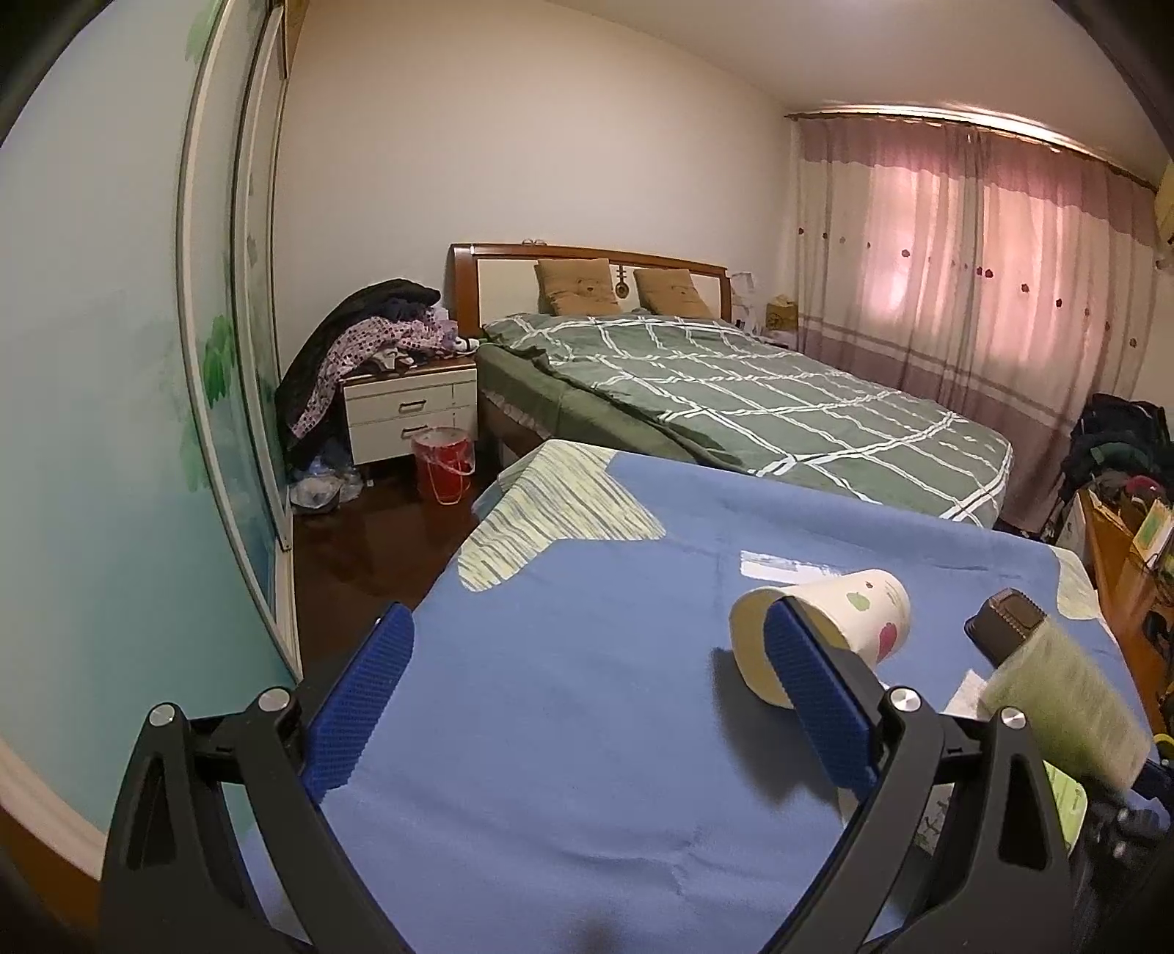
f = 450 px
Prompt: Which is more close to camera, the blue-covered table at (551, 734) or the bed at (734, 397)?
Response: the blue-covered table

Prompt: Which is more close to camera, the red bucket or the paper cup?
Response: the paper cup

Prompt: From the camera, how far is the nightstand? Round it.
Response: 1.8m

